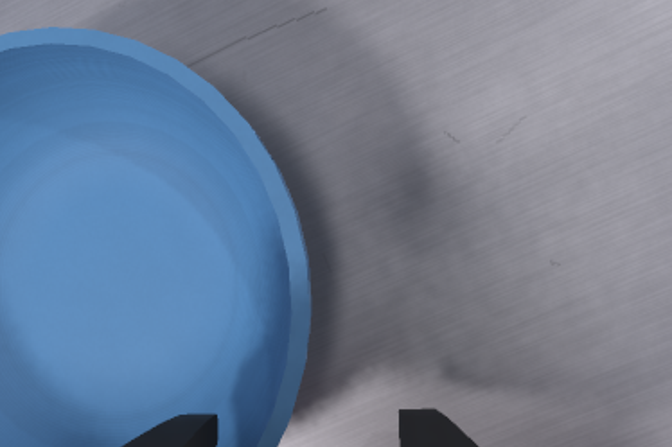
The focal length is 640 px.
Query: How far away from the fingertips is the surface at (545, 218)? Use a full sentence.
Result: From the end effector fingertips to the surface at (545, 218) it is 5.9 cm.
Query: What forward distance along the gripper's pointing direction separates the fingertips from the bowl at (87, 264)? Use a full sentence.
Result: The fingertips would draw even with the bowl at (87, 264) after a forward move of 2.4 cm.
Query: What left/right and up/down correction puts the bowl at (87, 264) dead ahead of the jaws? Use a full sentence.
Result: The sideways and vertical offset from the gripper's axis to the bowl at (87, 264) is 4.8 cm to the left and 2.2 cm up.
